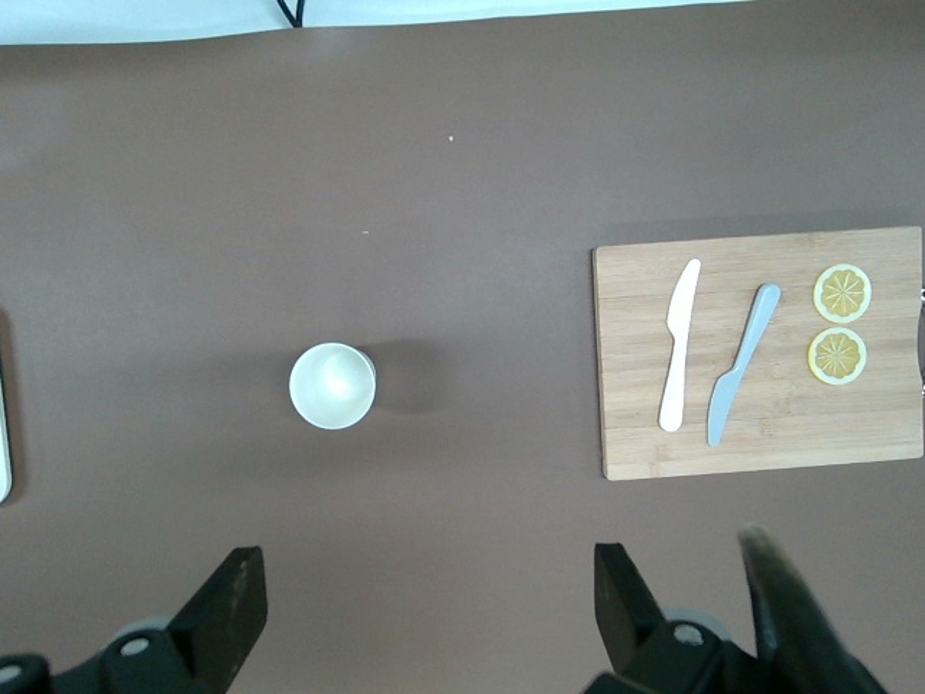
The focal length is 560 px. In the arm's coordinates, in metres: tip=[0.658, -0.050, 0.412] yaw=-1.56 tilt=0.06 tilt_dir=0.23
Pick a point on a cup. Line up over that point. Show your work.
Cup: at (333, 379)
Going straight down, the gripper lands at: (457, 383)
Offset right in the image: about -0.123 m
Offset up in the image: about 0.008 m
Image right, in the arm's axes = (cos(yaw), sin(yaw)) = (cos(-1.56), sin(-1.56)) = (0.011, -1.000)
Image up, in the arm's axes = (-sin(yaw), cos(yaw)) = (1.000, 0.011)
Move = offset right * image right + offset up * image up = -0.123 * (0.011, -1.000) + 0.008 * (1.000, 0.011) = (0.007, 0.123) m
Goal = tip + move = (0.658, -0.050) + (0.007, 0.123) = (0.665, 0.073) m
Distance to move = sqrt(0.007^2 + 0.123^2) = 0.123 m
Lined up to begin with (within 0.02 m)? 0.123 >= 0.02, so no
